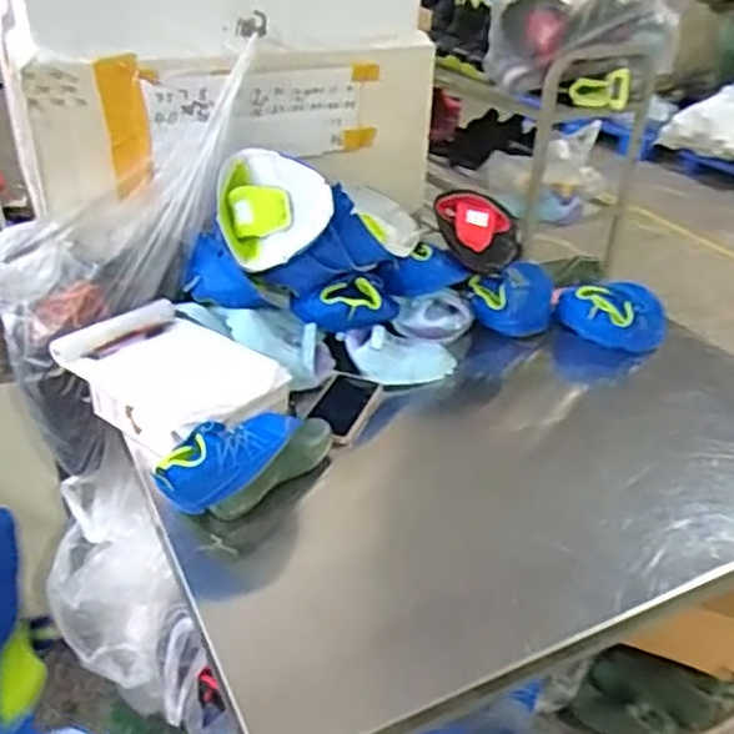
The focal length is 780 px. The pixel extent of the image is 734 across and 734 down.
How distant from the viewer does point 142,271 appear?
115.5cm

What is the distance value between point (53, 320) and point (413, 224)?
0.644m

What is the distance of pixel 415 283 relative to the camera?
4.298 feet

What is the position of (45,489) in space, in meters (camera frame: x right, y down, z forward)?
(-0.600, 0.230, 1.465)

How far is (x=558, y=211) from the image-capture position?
1697 millimetres

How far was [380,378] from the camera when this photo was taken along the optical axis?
1245mm

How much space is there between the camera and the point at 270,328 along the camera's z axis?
1.184 meters

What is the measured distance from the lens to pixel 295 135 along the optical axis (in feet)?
4.092

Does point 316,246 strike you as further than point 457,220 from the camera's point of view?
No

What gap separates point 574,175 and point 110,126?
3.643 feet

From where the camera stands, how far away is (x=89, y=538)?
1.277 metres

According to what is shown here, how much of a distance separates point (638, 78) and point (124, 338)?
117.8cm

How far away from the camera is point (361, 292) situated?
1250 mm

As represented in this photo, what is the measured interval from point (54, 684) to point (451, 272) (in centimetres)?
119.8

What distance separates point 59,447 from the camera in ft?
3.992

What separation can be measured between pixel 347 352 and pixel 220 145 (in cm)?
37.1

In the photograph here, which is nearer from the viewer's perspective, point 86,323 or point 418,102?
point 86,323

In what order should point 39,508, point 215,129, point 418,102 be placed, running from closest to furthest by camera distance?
point 215,129, point 418,102, point 39,508

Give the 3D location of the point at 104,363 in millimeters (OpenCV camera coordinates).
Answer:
(-367, -4, 1095)

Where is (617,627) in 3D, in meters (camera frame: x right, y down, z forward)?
(0.276, 0.287, 0.866)

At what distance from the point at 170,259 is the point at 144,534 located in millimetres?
436

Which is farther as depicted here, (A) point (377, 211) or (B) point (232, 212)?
(A) point (377, 211)

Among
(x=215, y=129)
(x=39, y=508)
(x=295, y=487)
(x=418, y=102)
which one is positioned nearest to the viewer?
(x=295, y=487)
